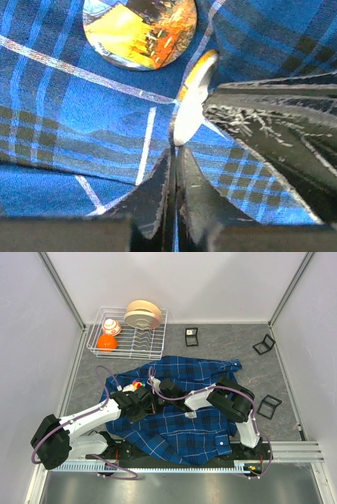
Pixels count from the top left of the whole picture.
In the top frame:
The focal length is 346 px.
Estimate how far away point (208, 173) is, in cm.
18.5
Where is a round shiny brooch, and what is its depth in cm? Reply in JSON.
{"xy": [139, 16], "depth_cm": 13.1}
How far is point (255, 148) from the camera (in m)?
0.132
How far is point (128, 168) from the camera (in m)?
0.172
